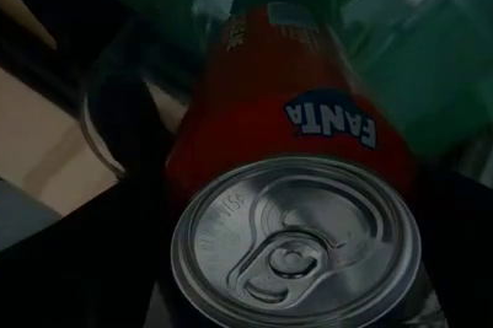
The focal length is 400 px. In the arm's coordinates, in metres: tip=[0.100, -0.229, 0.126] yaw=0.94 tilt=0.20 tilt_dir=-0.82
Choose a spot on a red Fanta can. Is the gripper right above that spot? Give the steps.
Red Fanta can: pixel (294, 211)
Where the gripper would land: (278, 179)
Gap right in the image ≈ 0.001 m
Gap up in the image ≈ 0.012 m (measured in the arm's xy plane; from this camera angle, the point appears below the landing spot)
Image right, in the arm's axes = (cos(yaw), sin(yaw)) = (cos(0.94), sin(0.94)) = (0.590, 0.808)
Image up, in the arm's axes = (-sin(yaw), cos(yaw)) = (-0.808, 0.590)
Move = gap right · image right + gap up · image up = 0.001 · (0.590, 0.808) + 0.012 · (-0.808, 0.590) = (-0.009, 0.008) m
New position = tip + move = (0.100, -0.229) + (-0.009, 0.008) = (0.091, -0.221) m
Length of the move = √((-0.009)² + 0.008²) = 0.012 m
Lined up (within 0.02 m)? 0.012 < 0.02, so yes
